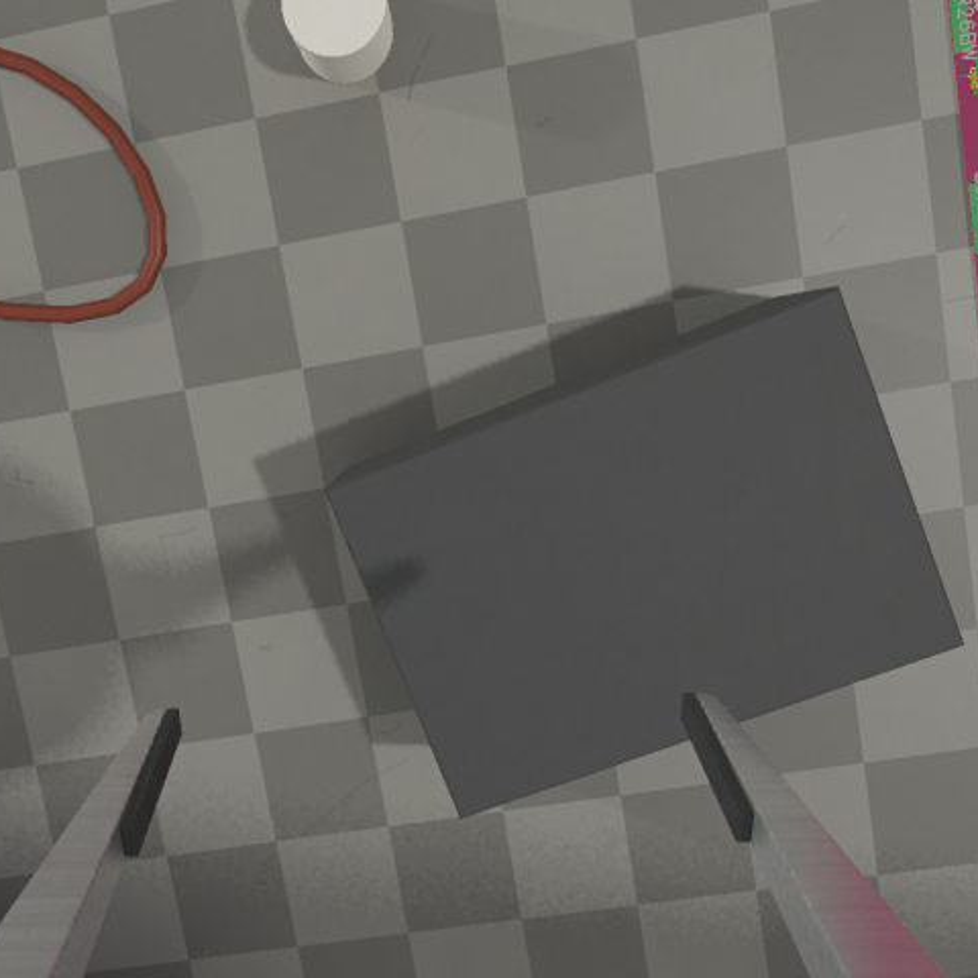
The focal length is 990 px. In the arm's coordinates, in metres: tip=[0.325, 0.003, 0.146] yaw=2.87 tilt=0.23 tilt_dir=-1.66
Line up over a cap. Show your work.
Cap: pixel (341, 35)
Spot straight below the gripper: (439, 587)
Offset right in the image ~ -0.017 m
Offset up in the image ~ 0.119 m
Image right, in the arm's axes = (cos(yaw), sin(yaw)) = (cos(2.87), sin(2.87)) = (-0.963, 0.268)
Image up, in the arm's axes = (-sin(yaw), cos(yaw)) = (-0.268, -0.963)
Move = offset right * image right + offset up * image up = -0.017 * (-0.963, 0.268) + 0.119 * (-0.268, -0.963) = (-0.016, -0.119) m
Goal = tip + move = (0.325, 0.003) + (-0.016, -0.119) = (0.309, -0.116) m
Length of the move = sqrt((-0.016)**2 + (-0.119)**2) = 0.120 m
Already lined up (within 0.02 m)? 0.120 >= 0.02, so no
